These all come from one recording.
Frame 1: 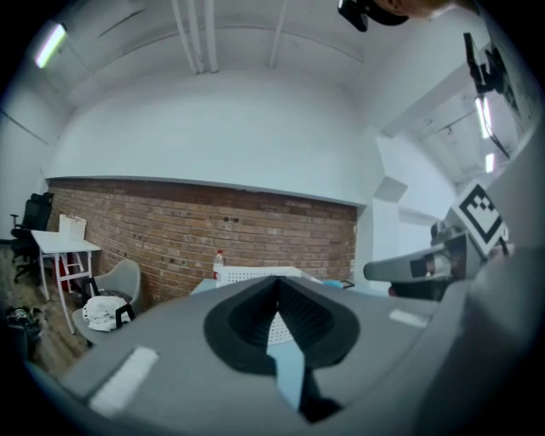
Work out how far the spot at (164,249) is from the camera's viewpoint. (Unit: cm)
approximately 78.0 centimeters

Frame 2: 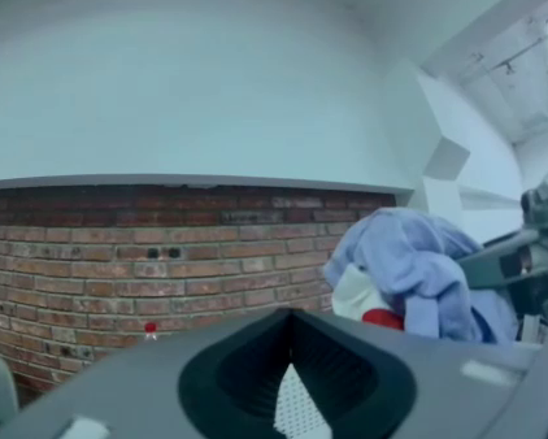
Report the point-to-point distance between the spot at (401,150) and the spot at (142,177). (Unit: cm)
approximately 112.9 centimeters

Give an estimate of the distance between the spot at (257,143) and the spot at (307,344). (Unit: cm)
approximately 61.3 centimeters

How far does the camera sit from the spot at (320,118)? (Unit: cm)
approximately 71.3 centimeters

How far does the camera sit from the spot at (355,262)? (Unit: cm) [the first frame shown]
approximately 102.9 centimeters

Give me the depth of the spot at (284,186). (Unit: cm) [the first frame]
approximately 85.7 centimeters

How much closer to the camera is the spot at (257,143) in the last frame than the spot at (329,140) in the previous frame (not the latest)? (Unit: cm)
37.9 centimeters

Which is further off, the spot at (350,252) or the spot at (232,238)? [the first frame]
the spot at (350,252)

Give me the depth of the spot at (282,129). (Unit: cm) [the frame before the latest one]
approximately 91.8 centimeters

